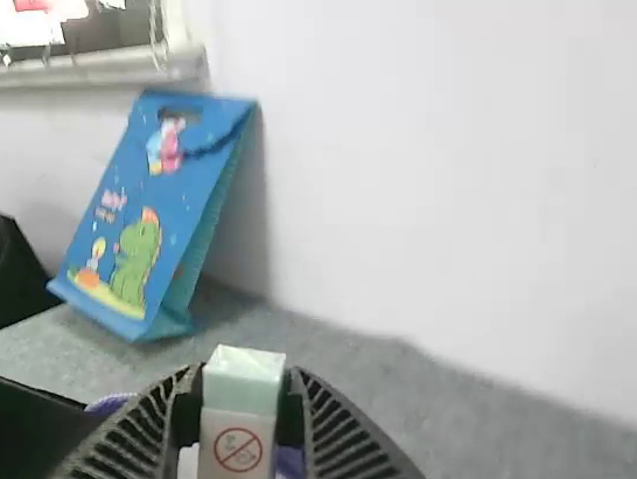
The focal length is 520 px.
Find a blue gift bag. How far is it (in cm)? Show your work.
Position in the image: (153, 223)
Opposite edges: (112, 330), (184, 92)
Size in pixels = sqrt((184 - 112)^2 + (330 - 92)^2) = 249 px
Physical size: about 26.8 cm
Distance = focal length * physical size / size in pixels = 520 * 26.8 / 249 = 56.0 cm
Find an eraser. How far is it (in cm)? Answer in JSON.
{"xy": [235, 449], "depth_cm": 11.8}
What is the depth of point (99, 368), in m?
0.475
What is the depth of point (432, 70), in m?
0.407
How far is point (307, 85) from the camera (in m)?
0.486
